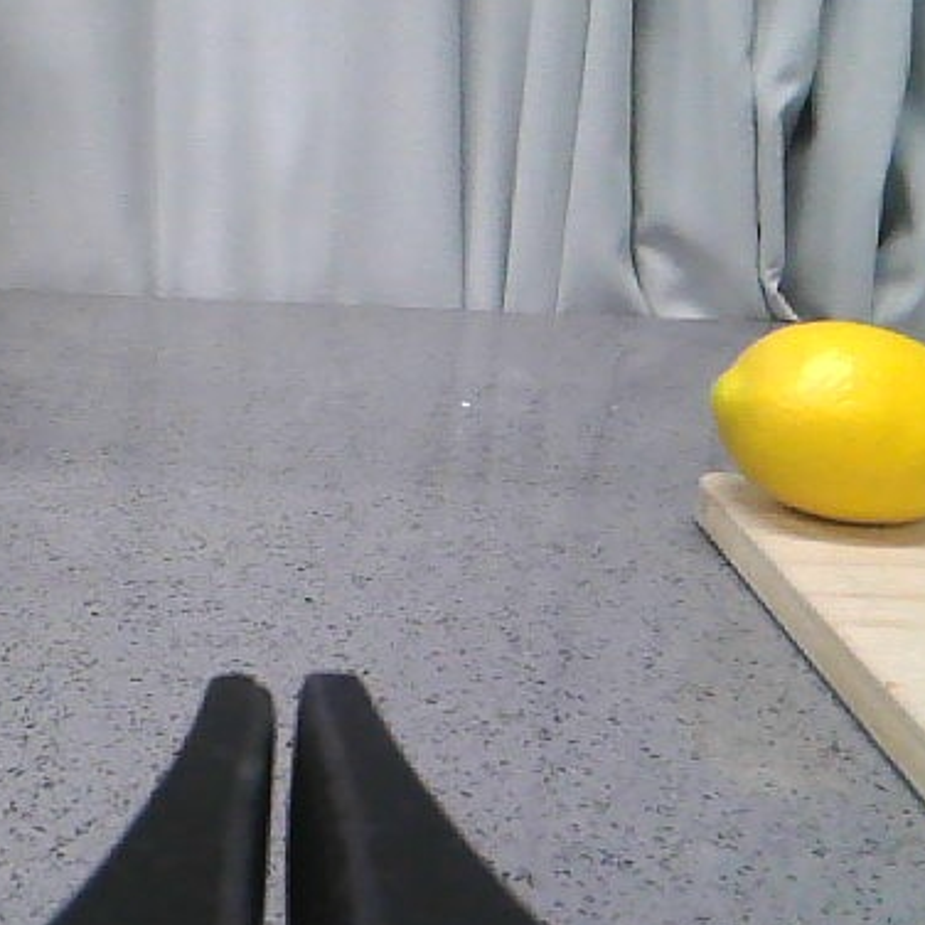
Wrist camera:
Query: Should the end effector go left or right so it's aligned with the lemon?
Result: Right
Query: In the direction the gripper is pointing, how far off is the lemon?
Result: 24.8 centimeters
